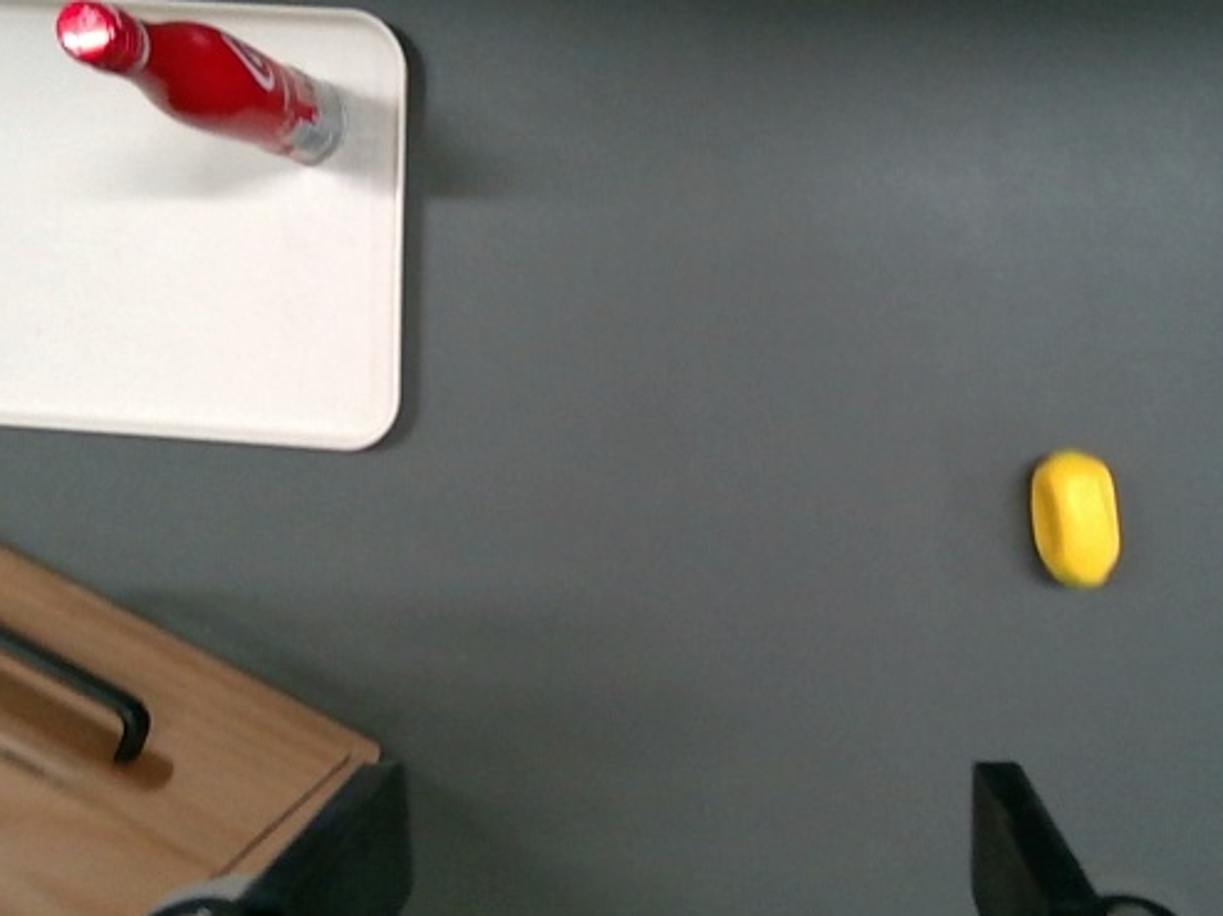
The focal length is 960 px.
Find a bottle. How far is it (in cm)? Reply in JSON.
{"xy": [196, 70], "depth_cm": 44.1}
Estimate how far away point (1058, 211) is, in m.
0.576
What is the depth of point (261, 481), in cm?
61.0
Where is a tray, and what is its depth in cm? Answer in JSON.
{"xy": [152, 278], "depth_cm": 59.5}
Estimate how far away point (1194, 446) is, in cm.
59.2
